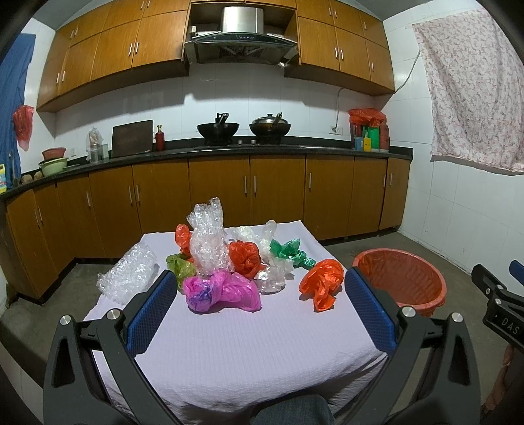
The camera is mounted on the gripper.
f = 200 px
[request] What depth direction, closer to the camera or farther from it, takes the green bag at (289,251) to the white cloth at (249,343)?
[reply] Closer.
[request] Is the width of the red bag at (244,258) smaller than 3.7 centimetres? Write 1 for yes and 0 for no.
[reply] 0
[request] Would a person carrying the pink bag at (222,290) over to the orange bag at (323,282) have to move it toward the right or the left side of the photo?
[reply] Right.
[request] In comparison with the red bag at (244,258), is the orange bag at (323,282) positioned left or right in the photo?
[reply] Right.
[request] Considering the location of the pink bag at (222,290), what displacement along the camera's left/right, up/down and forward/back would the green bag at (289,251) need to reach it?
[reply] 13.4 centimetres to the left, 4.7 centimetres down, 13.1 centimetres back.
